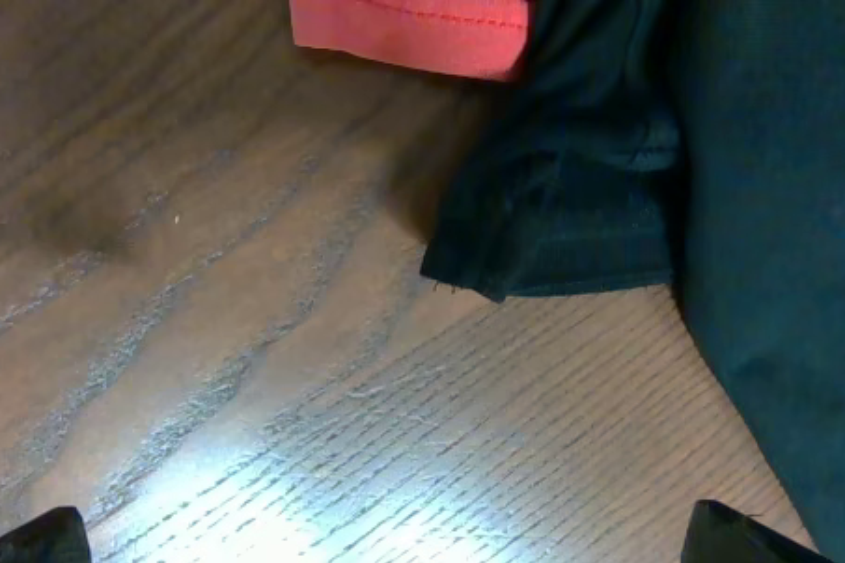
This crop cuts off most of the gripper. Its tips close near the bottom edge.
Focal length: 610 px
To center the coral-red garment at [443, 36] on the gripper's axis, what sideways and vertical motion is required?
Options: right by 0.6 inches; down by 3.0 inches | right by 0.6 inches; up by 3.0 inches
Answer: right by 0.6 inches; up by 3.0 inches
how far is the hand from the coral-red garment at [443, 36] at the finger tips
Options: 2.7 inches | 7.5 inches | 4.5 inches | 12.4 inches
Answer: 4.5 inches
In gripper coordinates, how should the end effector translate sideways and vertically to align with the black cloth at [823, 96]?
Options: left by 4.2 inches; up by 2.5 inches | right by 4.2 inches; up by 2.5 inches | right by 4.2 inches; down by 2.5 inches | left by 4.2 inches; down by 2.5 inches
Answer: right by 4.2 inches; up by 2.5 inches
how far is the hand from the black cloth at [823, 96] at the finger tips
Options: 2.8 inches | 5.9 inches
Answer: 5.9 inches
